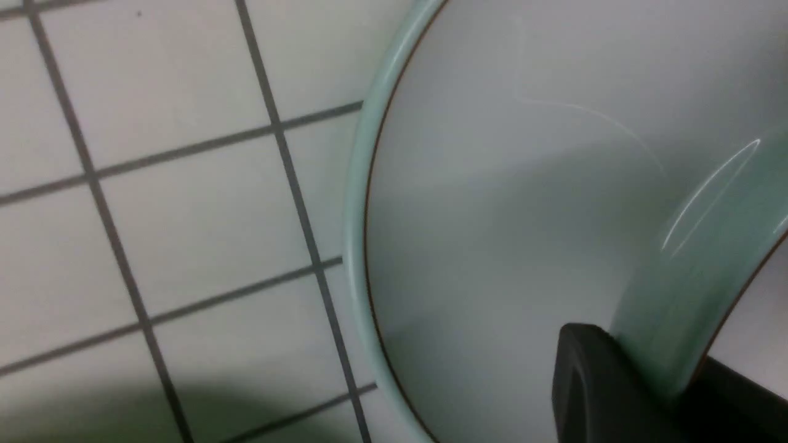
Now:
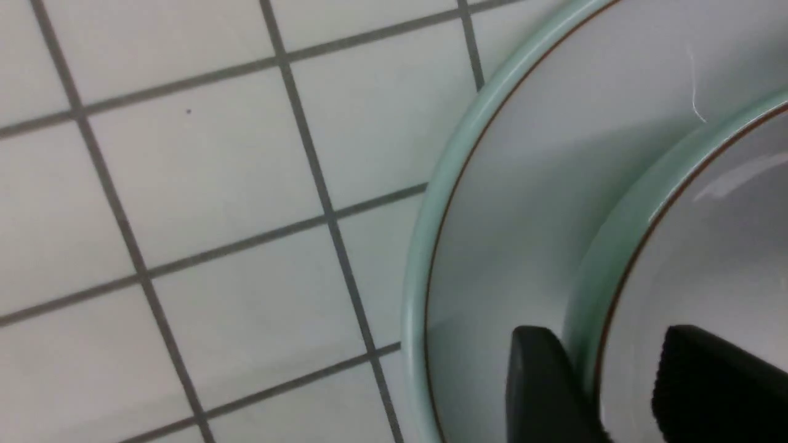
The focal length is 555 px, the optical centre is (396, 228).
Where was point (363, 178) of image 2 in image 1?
[307, 96]
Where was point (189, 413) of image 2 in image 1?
[139, 318]
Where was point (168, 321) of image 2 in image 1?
[117, 227]
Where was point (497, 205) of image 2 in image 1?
[431, 121]
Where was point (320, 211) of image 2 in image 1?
[266, 127]
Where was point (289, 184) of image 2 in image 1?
[235, 98]
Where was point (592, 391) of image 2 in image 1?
on the gripper
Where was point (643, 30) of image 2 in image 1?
out of view
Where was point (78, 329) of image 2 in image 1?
[29, 231]
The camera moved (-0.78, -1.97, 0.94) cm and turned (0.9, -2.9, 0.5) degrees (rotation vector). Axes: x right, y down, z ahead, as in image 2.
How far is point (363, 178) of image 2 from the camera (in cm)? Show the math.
Match in image 1: (307, 96)
Lens distortion: small
Corrected for the turn = (307, 96) rotated by (-0.9, 2.9, -0.5) degrees = (335, 107)
Shift in y = 107 - 178 = -71 px
Pixels from centre = 107 - 228 = -121 px
Depth = (focal length × move down - pixels from centre × move ahead) / shift = (555 × (-1.97) - (-121) × 0.94) / (-71) = (-1093.35 - (-113.74)) / (-71) = -979.61 / (-71) = 13.8 cm
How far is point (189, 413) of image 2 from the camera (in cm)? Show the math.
Match in image 1: (139, 318)
Lens distortion: small
Corrected for the turn = (139, 318) rotated by (-0.9, 2.9, -0.5) degrees = (173, 327)
Shift in y = 327 - 413 = -86 px
Pixels from centre = 327 - 228 = 99 px
Depth = (focal length × move down - pixels from centre × move ahead) / shift = (555 × (-1.97) - 99 × 0.94) / (-86) = (-1093.35 - 93.06) / (-86) = -1186.41 / (-86) = 13.8 cm
